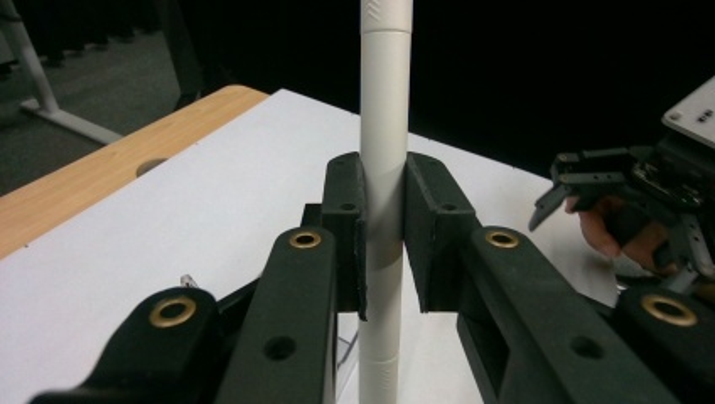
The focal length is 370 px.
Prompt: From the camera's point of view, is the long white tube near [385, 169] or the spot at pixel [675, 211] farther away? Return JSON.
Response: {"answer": "spot at pixel [675, 211]"}

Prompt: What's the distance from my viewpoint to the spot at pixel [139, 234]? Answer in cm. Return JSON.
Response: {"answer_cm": 33.3}

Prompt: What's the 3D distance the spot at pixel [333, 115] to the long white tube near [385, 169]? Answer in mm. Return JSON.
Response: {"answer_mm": 476}

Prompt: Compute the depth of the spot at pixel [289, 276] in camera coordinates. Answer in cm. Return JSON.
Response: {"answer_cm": 6.5}

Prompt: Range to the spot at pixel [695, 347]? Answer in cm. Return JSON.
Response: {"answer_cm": 5.3}

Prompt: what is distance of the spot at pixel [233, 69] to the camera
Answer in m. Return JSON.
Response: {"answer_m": 1.107}

